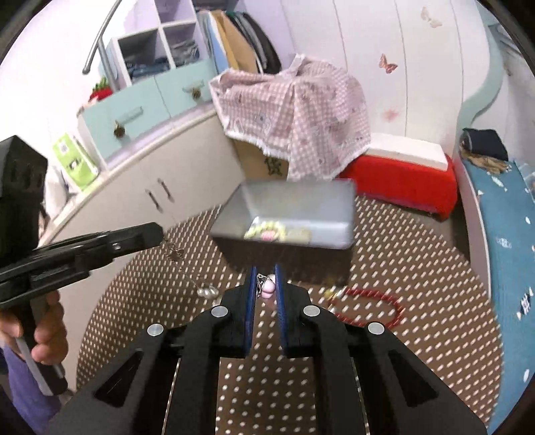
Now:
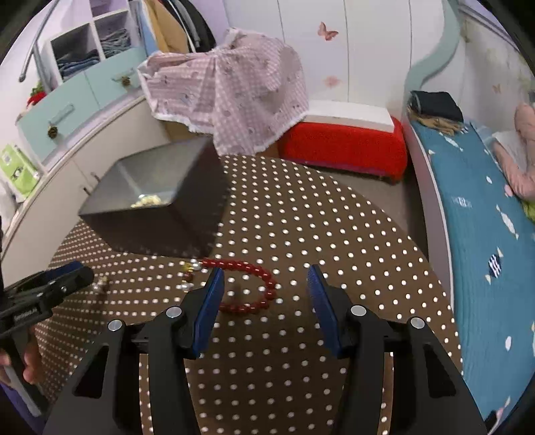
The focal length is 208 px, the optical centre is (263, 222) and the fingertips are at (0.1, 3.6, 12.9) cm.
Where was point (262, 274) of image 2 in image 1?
[392, 303]
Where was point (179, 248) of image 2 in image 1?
[318, 277]
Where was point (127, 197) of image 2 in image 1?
[245, 218]
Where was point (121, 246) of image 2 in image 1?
[245, 266]
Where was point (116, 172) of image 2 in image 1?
[240, 196]
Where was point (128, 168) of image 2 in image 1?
[253, 195]
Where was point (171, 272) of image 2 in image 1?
[312, 296]
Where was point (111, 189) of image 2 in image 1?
[234, 211]
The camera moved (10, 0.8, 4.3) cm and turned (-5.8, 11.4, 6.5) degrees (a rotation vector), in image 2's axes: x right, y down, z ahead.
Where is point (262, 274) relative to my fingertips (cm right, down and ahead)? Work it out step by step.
In image 1: (392, 303)
Lens distortion: too large to triangulate
Estimated depth ≈ 15.3 cm
Right of the camera = (x - centre x) * depth / focal length = (262 - 263) * 15.3 / 208 = -0.1 cm
Down from the camera = (y - centre y) * depth / focal length = (274 - 222) * 15.3 / 208 = 3.8 cm
From the fingertips = (right, down, depth) - fingertips = (-0.1, 3.8, 15.3) - (0.1, 3.6, 12.9) = (-0.2, 0.2, 2.4) cm
Would the fingertips close on that exact spot? no
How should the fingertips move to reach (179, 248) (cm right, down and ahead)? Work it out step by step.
In image 1: (318, 277)
Lens distortion: too large to triangulate
Estimated depth ≈ 16.8 cm
Right of the camera ≈ -7.3 cm
Down from the camera ≈ 2.2 cm
From the fingertips = (right, down, depth) - fingertips = (-7.3, 2.2, 16.8) - (0.1, 3.6, 12.9) = (-7.4, -1.4, 3.9) cm
Would the fingertips close on that exact spot? no
